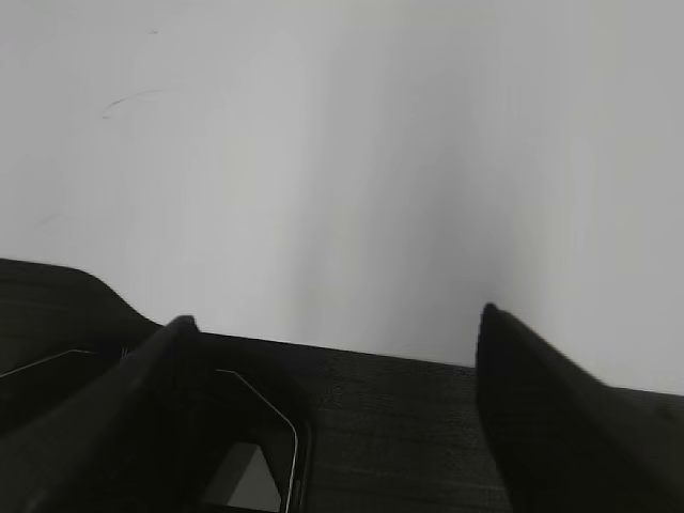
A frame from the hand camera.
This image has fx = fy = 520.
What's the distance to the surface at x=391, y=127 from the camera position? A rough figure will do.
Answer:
Roughly 0.30 meters
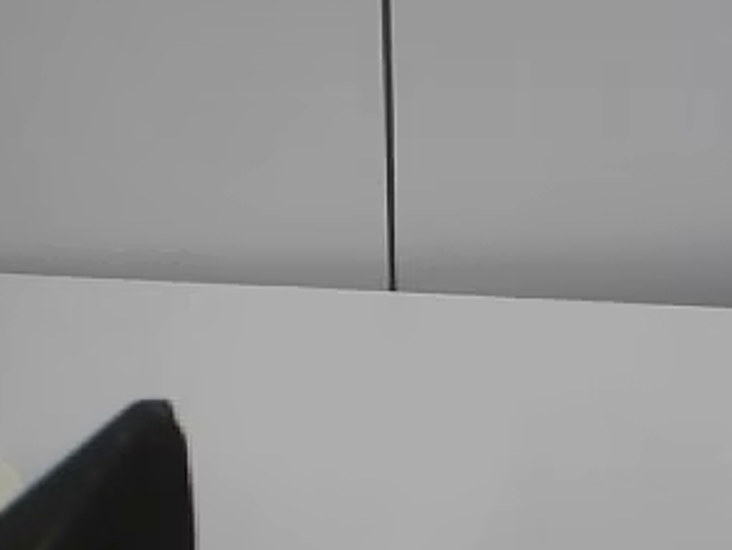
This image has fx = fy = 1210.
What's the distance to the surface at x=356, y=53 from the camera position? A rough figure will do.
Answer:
Roughly 0.64 meters
